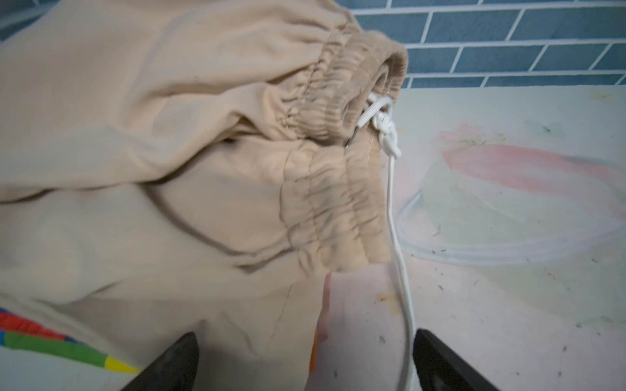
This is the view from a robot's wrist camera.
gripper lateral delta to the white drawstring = Right 4.1 centimeters.
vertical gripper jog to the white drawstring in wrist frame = Up 7.9 centimeters.
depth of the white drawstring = 12.0 centimeters.
